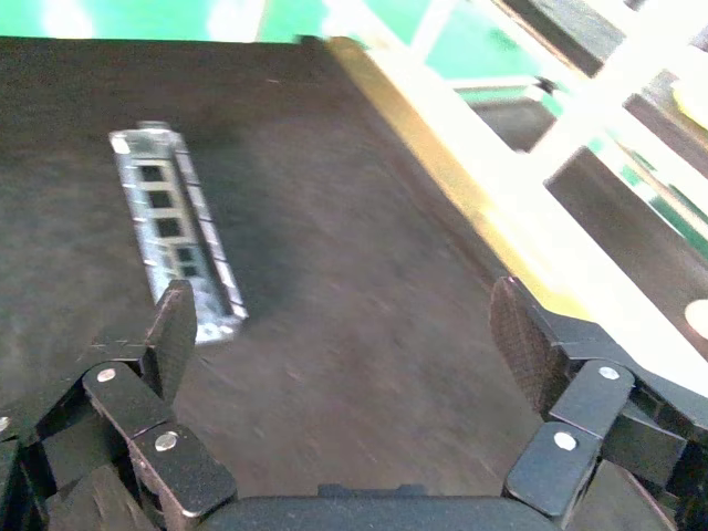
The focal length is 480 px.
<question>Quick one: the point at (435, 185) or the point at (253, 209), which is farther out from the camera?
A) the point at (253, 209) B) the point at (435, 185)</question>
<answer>B</answer>
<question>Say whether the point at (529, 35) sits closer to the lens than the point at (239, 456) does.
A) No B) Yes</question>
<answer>A</answer>
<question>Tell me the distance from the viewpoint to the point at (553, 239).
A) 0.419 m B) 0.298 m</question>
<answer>A</answer>
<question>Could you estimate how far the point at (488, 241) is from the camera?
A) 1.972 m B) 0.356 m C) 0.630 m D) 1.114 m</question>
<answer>B</answer>
